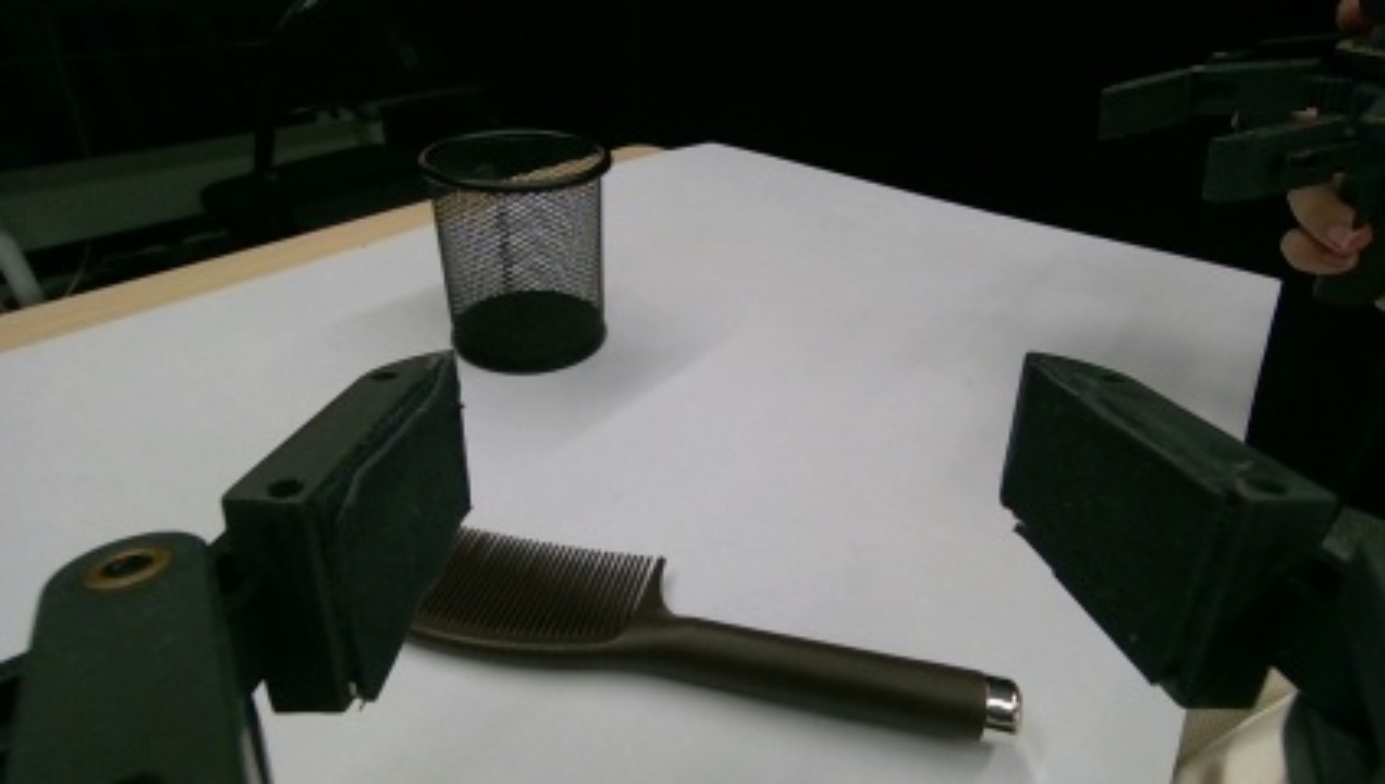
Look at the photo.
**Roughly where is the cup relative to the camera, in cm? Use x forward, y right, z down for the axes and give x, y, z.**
32.1, -7.8, -6.8

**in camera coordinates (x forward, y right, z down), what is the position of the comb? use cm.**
23.5, -5.2, 7.0

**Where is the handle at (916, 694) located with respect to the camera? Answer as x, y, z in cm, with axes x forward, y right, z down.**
19.9, 6.3, 8.5

